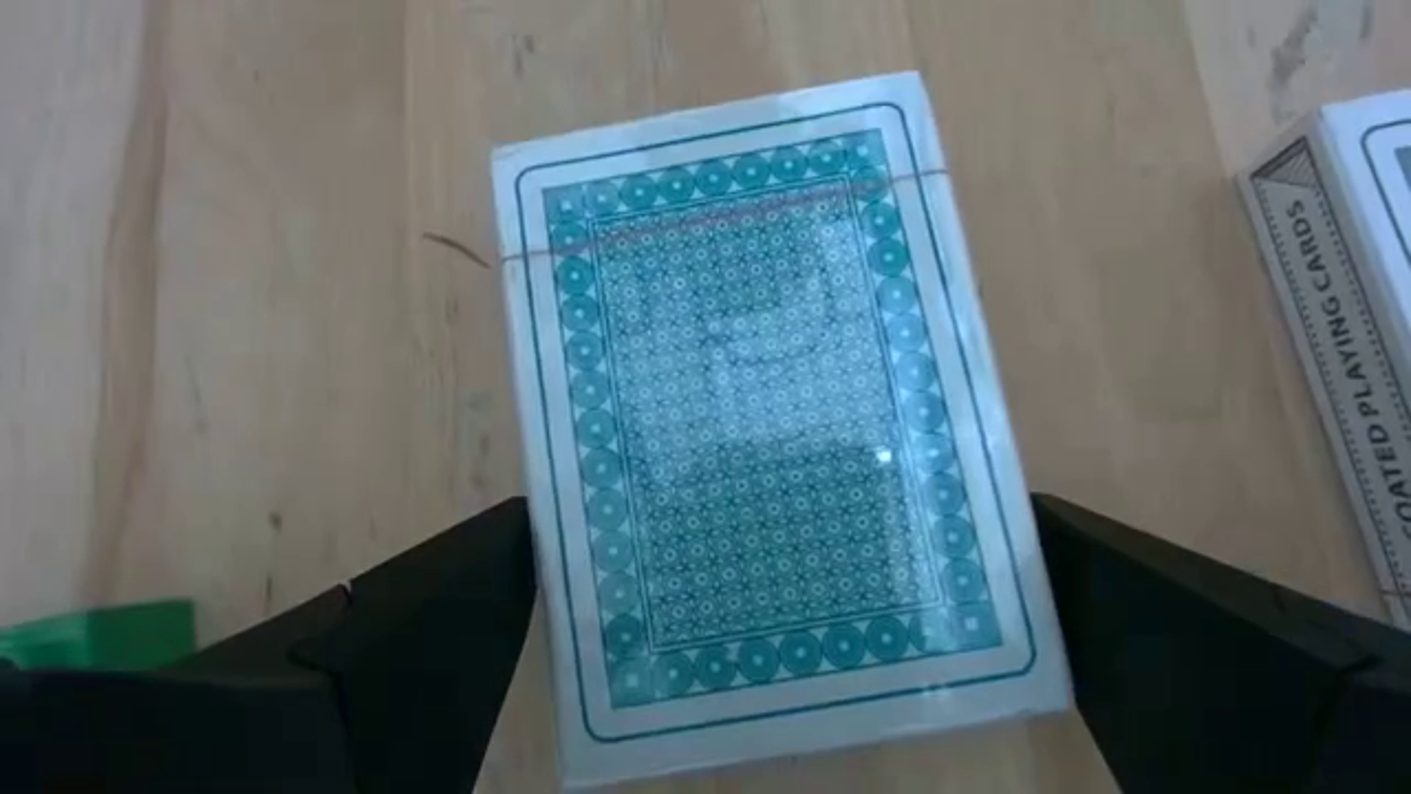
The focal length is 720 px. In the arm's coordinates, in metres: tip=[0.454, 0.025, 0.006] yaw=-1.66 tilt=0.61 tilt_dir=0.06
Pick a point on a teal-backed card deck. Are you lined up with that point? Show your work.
Teal-backed card deck: pixel (770, 420)
Going straight down, the gripper lands at: (776, 522)
Offset right in the picture ≈ -0.001 m
Offset up in the picture ≈ 0.012 m
Picture right, in the arm's axes = (cos(yaw), sin(yaw)) = (cos(-1.66), sin(-1.66)) = (-0.089, -0.996)
Picture up, in the arm's axes = (-sin(yaw), cos(yaw)) = (0.996, -0.089)
Move = offset right × picture right + offset up × picture up = -0.001 × (-0.089, -0.996) + 0.012 × (0.996, -0.089) = (0.012, 0.000) m
Goal = tip + move = (0.454, 0.025) + (0.012, 0.000) = (0.466, 0.025) m
Distance to move = √(0.012² + 0.000²) = 0.012 m
Lined up (within 0.02 m)? 0.012 < 0.02, so yes
